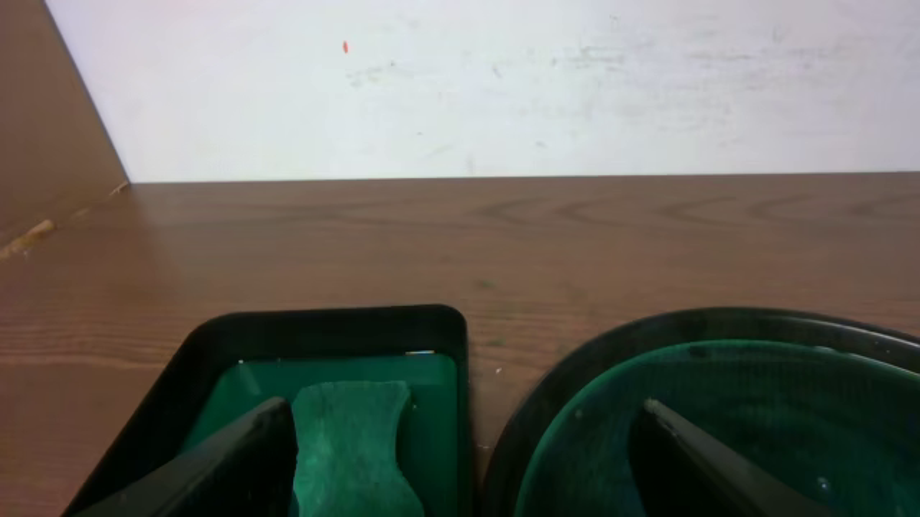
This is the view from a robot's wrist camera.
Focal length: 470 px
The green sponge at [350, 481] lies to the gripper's left.
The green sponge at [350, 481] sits 23.3 centimeters from the camera.
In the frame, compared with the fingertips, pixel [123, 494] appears lower.
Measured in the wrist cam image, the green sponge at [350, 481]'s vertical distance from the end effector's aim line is 13.1 centimeters down.
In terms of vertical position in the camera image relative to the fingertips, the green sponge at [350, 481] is further down.
